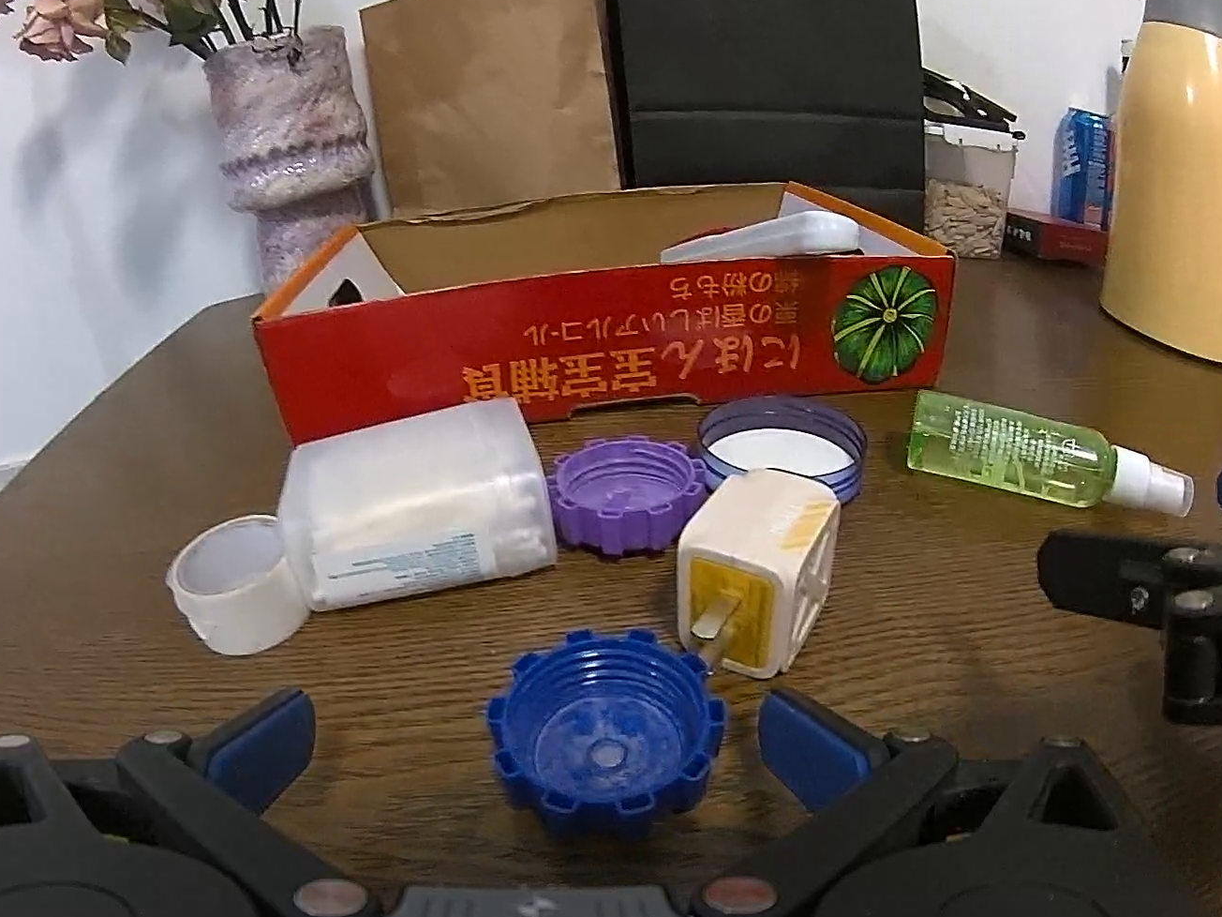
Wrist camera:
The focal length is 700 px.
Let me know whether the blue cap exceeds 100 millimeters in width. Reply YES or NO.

NO

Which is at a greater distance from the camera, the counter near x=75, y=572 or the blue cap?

the counter

